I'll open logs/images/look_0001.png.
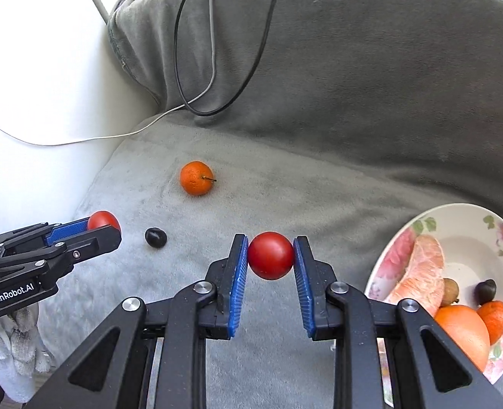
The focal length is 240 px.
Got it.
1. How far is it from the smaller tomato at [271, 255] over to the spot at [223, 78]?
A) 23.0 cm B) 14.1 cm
A)
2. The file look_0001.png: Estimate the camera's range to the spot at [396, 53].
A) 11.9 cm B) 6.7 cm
A)
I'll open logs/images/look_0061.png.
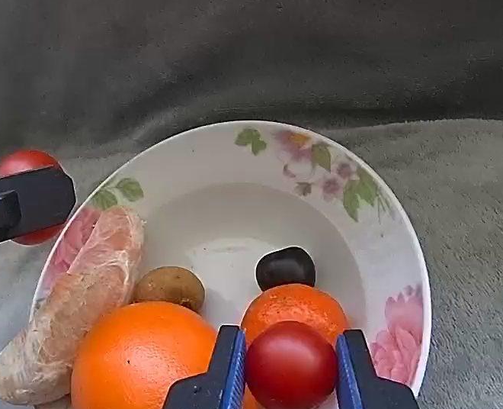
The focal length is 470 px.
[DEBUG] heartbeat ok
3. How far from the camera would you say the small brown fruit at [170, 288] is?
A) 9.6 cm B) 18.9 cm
B)
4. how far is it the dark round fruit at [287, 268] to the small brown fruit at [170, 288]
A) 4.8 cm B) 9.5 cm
A)
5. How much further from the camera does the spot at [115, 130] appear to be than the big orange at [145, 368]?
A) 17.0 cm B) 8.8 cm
A)
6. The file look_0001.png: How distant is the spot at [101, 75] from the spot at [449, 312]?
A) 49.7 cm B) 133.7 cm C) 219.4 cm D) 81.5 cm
A)
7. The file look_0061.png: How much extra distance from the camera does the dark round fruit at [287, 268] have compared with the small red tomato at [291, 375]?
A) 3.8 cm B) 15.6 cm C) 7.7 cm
C)
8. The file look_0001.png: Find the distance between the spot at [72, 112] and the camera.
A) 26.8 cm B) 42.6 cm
A)
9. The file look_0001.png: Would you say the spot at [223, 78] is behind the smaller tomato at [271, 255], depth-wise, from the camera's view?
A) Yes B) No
A)
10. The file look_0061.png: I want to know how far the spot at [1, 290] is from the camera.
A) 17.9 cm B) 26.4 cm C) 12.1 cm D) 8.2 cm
B)
